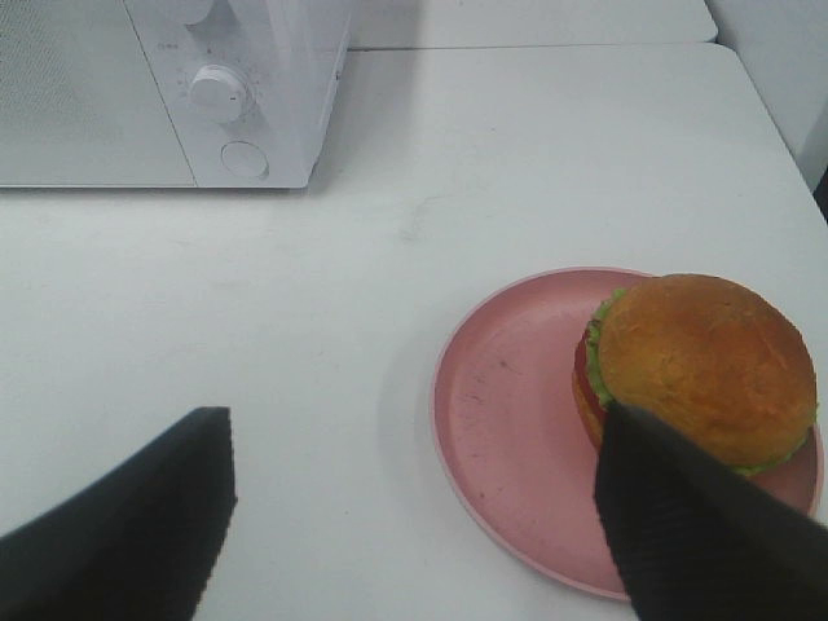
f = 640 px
To line the gripper up with the knob at (x=220, y=93), it needs to move 125 mm left.
To center the pink plate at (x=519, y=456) on the tool axis, the gripper moves 65 mm right and 154 mm down.
The off-center distance of the burger from the gripper centerline is 132 mm right.
To aim the arm at the microwave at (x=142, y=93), jog it 188 mm left and 33 mm up.
In this image, the round button at (x=242, y=158) sits on the gripper's left.
